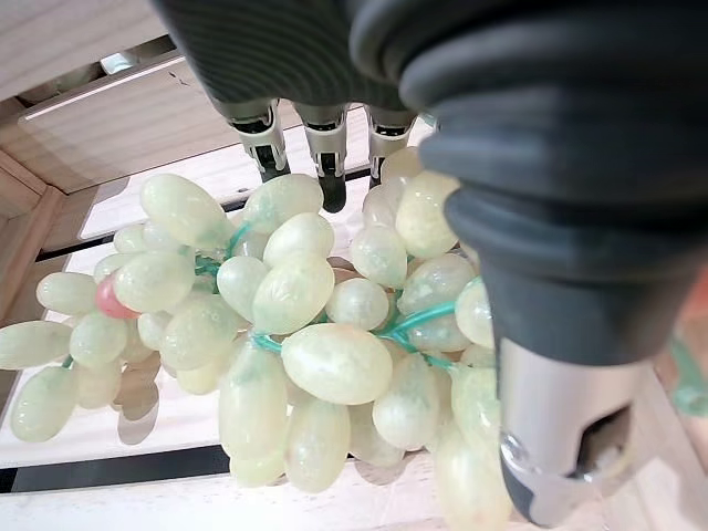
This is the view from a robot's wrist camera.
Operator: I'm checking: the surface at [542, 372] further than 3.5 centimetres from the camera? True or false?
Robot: True.
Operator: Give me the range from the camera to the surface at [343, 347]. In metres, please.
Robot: Approx. 0.107 metres.
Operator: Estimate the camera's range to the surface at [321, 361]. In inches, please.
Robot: Approx. 4.1 inches.
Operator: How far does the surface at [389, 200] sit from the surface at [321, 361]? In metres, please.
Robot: Approx. 0.066 metres.
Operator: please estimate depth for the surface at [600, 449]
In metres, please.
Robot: Approx. 0.067 metres.
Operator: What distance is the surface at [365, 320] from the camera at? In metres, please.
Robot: Approx. 0.120 metres.
